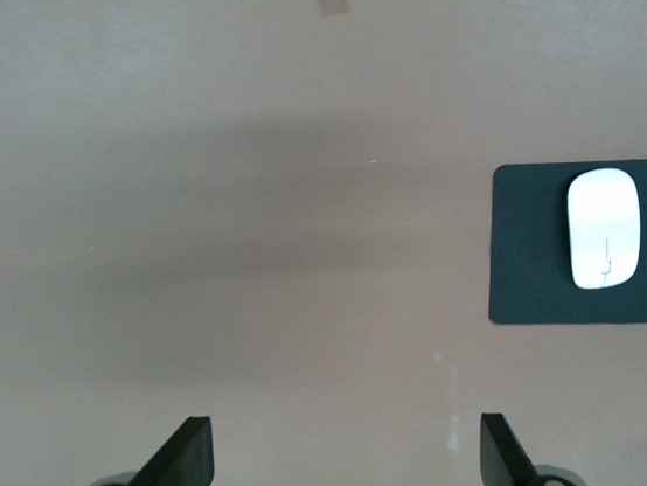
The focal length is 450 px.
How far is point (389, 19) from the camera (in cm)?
35.7
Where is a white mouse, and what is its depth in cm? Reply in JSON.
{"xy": [603, 194], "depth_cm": 38.0}
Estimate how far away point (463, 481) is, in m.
0.543
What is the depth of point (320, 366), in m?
0.494
